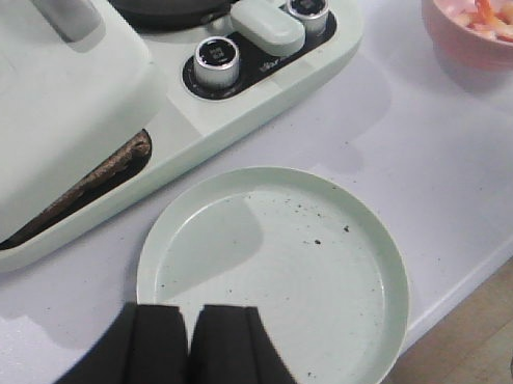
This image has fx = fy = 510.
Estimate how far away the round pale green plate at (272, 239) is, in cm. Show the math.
Real size ≈ 18.3 cm
Opposite edges: (171, 202), (401, 344)
Size in the image = sqrt((401 - 171)^2 + (344 - 202)^2) = 270 px
Distance from the camera = focal length * real size / size in the image = 510 * 18.3 / 270 = 34.6 cm
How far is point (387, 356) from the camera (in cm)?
33.0
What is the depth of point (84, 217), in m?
0.343
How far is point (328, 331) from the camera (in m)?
0.350
